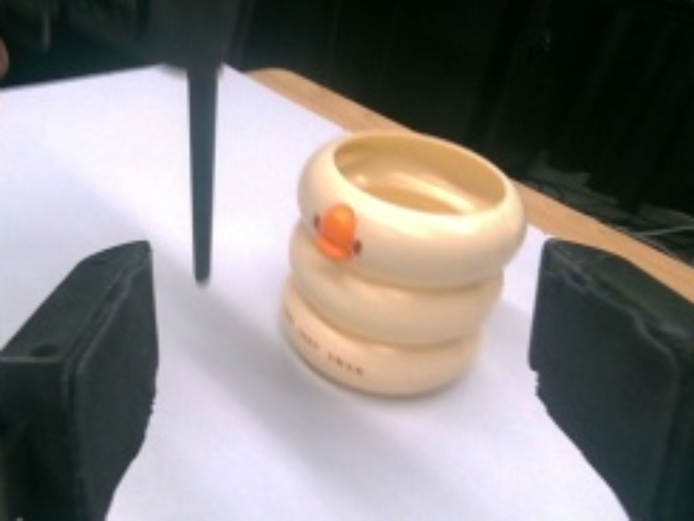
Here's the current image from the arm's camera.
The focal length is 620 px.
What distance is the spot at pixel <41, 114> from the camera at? ~475 mm
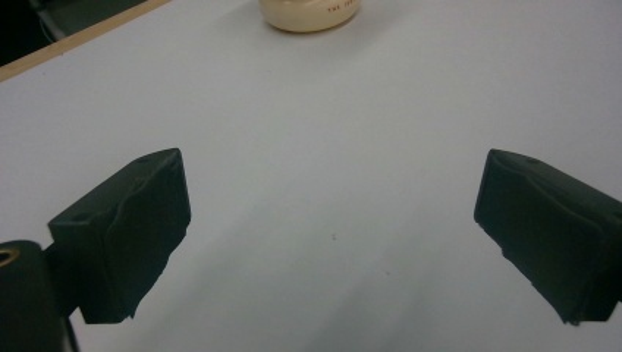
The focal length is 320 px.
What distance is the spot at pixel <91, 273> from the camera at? ~61 mm
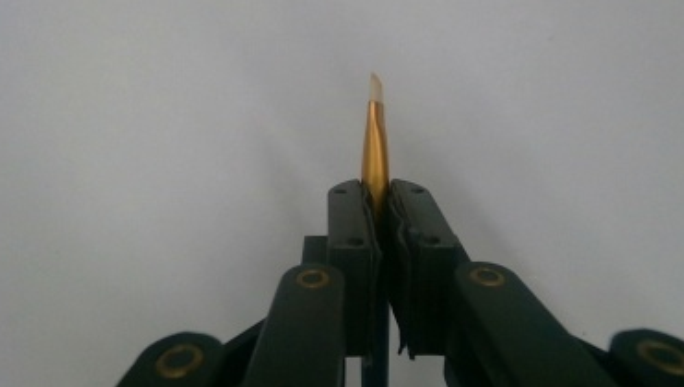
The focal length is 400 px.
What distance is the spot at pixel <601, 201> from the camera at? ~162 mm
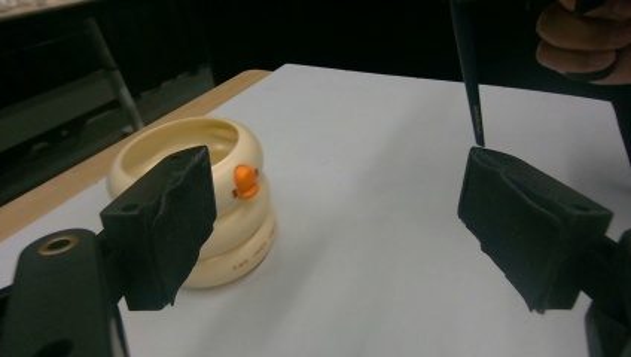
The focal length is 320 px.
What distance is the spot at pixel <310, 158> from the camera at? ~370 mm
